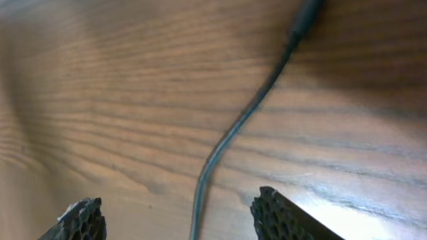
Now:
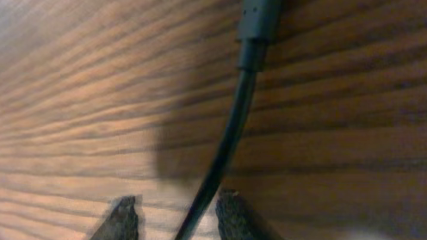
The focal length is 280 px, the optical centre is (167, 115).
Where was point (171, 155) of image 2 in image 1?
[228, 97]
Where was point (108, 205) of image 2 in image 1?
[175, 127]
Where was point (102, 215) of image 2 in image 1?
[168, 135]
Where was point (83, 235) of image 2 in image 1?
[148, 149]
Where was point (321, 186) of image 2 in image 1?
[313, 120]
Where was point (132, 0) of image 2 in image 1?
[229, 1]
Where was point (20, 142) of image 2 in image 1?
[117, 80]
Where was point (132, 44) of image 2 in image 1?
[222, 26]
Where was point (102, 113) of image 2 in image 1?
[189, 66]
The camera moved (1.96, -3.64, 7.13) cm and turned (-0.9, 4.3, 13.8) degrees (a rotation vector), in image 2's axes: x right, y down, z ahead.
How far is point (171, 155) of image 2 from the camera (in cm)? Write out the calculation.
Same point in image 1: (228, 97)
Lens distortion: small
Without the rotation = (228, 97) rotated by (0.9, -4.3, -13.8) degrees = (200, 81)
Parallax in y = 81 - 155 = -74 px
Pixels from centre = 81 - 115 = -34 px
Depth = (focal length * move down - pixels from centre * move ahead) / parallax = (280 * (-3.64) - (-34) * 7.13) / (-74) = (-1019.2 - (-242.42)) / (-74) = -776.78 / (-74) = 10.5 cm
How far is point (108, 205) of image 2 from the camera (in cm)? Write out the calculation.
Same point in image 1: (175, 127)
Lens distortion: small
Without the rotation = (175, 127) rotated by (0.9, -4.3, -13.8) degrees = (156, 123)
Parallax in y = 123 - 205 = -82 px
Pixels from centre = 123 - 115 = 8 px
Depth = (focal length * move down - pixels from centre * move ahead) / parallax = (280 * (-3.64) - 8 * 7.13) / (-82) = (-1019.2 - 57.04) / (-82) = -1076.24 / (-82) = 13.1 cm
